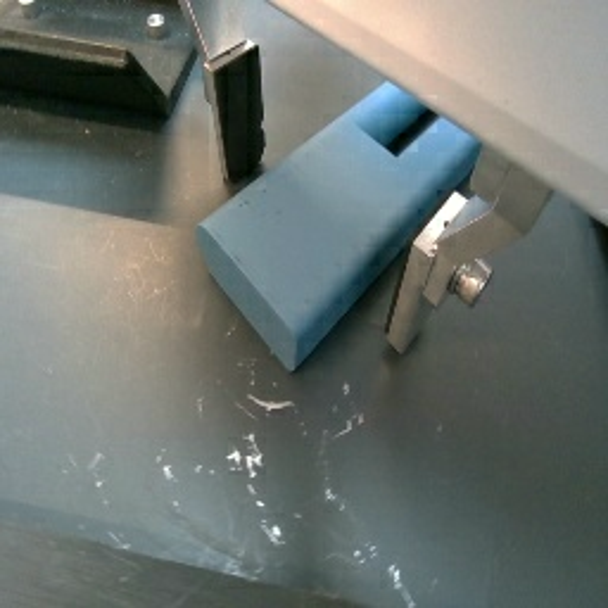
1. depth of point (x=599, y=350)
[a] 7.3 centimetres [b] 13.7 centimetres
[b] 13.7 centimetres
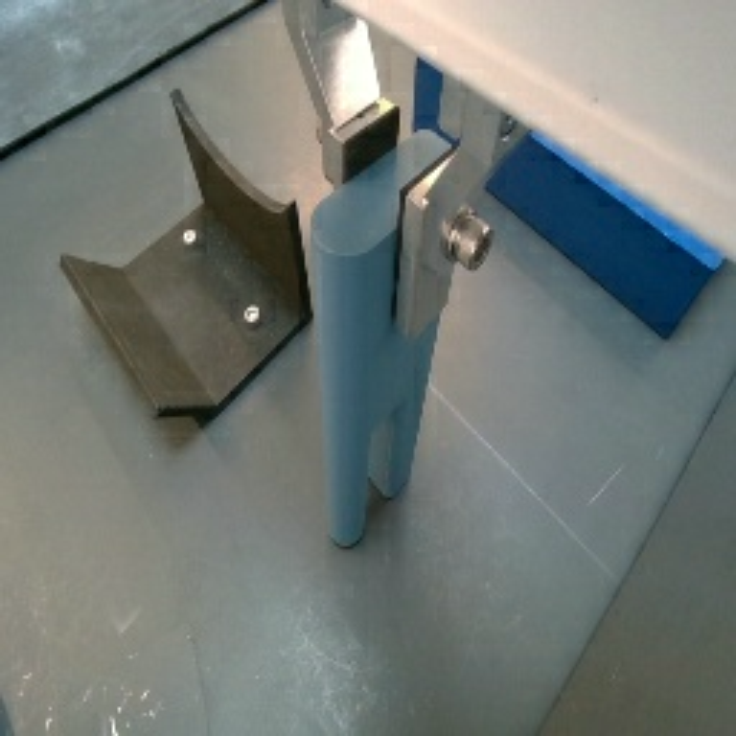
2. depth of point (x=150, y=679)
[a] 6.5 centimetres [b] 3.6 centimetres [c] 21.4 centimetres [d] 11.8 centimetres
[c] 21.4 centimetres
